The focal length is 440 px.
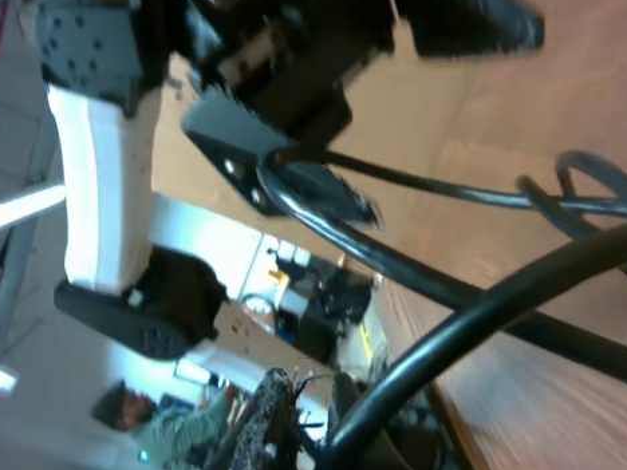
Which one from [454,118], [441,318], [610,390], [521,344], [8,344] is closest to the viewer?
[610,390]

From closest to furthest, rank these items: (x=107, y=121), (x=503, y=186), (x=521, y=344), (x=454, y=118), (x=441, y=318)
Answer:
(x=107, y=121), (x=521, y=344), (x=503, y=186), (x=441, y=318), (x=454, y=118)

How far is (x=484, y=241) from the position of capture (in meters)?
0.671

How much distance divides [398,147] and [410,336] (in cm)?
46.6

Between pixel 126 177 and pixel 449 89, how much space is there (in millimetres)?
890

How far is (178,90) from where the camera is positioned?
1.021m

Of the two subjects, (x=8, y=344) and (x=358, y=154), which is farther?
(x=8, y=344)

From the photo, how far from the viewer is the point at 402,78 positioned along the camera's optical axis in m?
1.003

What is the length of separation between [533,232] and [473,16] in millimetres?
441

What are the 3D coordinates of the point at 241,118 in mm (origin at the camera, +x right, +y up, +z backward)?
(-28, 45, -168)

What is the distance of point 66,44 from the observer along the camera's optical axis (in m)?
0.243

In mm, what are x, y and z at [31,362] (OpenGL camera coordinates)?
(-2962, -1337, -4572)

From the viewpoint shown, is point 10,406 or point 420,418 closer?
point 420,418

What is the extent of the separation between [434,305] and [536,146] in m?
0.310

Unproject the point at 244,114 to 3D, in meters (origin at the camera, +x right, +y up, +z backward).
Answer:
(-0.027, 0.047, -0.168)

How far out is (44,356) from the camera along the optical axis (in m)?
4.562

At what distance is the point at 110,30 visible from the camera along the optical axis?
0.234 m

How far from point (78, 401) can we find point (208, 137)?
214.88 inches

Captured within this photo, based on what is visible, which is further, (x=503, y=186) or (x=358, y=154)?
(x=358, y=154)

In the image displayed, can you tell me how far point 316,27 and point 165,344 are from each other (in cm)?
31.0

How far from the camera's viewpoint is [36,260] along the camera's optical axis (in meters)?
4.295

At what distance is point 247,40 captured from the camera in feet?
0.637

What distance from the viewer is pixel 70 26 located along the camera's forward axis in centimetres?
23.6
